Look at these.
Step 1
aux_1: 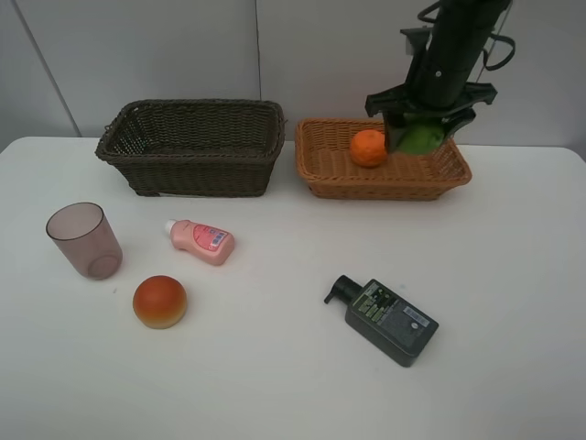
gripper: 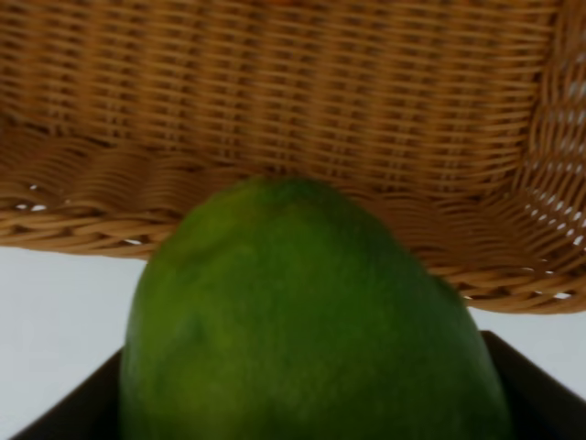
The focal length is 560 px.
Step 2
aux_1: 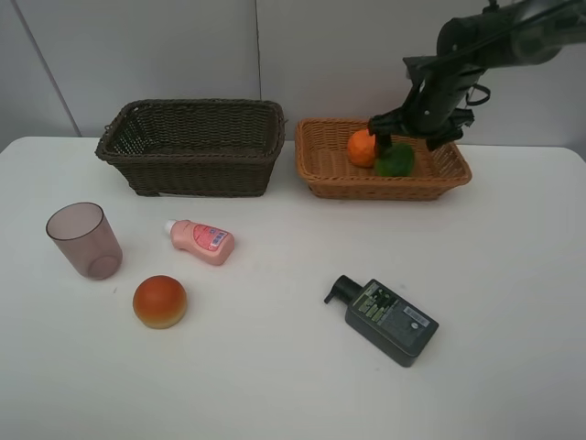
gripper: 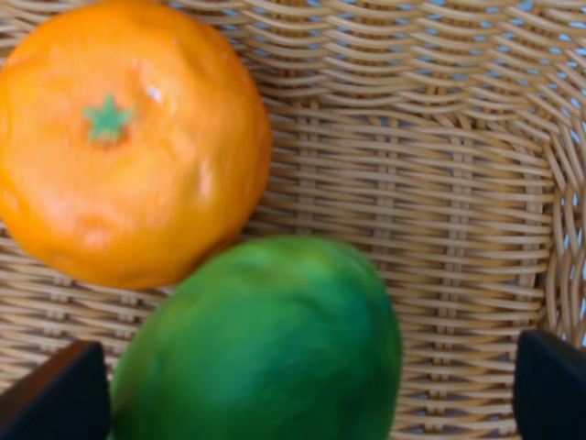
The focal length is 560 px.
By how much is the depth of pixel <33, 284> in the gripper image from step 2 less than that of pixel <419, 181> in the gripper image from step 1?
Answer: 61 mm
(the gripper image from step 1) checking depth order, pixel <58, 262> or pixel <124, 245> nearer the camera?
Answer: pixel <124, 245>
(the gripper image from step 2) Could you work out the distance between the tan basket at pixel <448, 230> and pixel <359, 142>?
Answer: approximately 46 mm
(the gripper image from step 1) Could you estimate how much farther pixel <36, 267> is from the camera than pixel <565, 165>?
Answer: approximately 39 mm
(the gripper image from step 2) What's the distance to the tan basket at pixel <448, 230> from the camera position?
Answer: approximately 203 mm
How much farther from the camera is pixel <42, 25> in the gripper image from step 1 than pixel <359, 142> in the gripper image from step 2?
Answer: 31 mm
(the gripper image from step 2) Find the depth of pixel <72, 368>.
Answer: approximately 103 mm
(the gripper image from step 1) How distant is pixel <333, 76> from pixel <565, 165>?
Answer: approximately 103 mm
